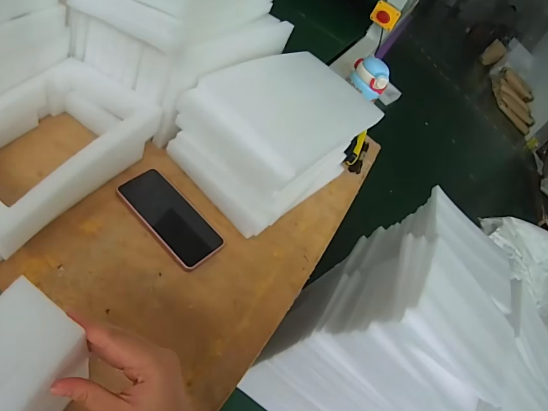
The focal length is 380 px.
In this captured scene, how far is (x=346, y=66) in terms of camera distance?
0.868 meters

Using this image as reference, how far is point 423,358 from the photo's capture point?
0.592 metres

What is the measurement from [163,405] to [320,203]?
0.508 meters

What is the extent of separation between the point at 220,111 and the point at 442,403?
67.2cm

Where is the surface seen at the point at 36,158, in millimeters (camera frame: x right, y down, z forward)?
(-355, -86, 503)

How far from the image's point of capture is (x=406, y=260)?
66.9 cm

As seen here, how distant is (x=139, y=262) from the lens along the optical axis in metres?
0.480

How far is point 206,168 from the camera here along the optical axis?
555 millimetres

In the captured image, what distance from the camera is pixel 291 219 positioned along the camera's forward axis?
646 mm

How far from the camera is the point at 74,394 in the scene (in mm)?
222

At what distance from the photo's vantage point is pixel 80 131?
585mm

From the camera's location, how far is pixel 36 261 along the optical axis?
1.362ft

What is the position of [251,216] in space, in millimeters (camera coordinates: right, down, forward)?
(-33, 16, 555)

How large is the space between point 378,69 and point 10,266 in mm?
762

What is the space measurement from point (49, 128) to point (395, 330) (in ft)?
2.184

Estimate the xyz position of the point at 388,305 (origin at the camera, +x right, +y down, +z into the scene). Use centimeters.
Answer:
(20.2, 15.8, 61.8)
